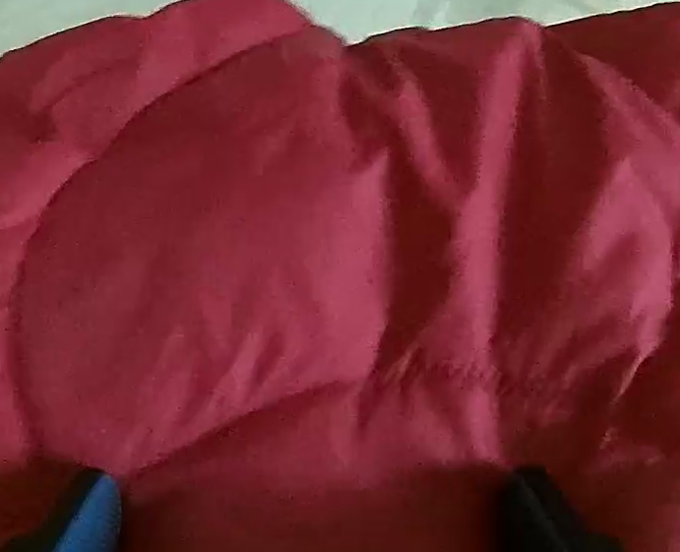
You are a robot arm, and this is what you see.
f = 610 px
Of the spot at pixel (471, 178) and the spot at pixel (76, 1), the shallower in depth is the spot at pixel (471, 178).
Of the spot at pixel (492, 489) and the spot at pixel (375, 19), the shallower in depth is the spot at pixel (492, 489).
The depth at the spot at pixel (495, 400) is 11.3 cm.
In this image, the depth of the spot at pixel (143, 448) is roughly 11.0 cm.
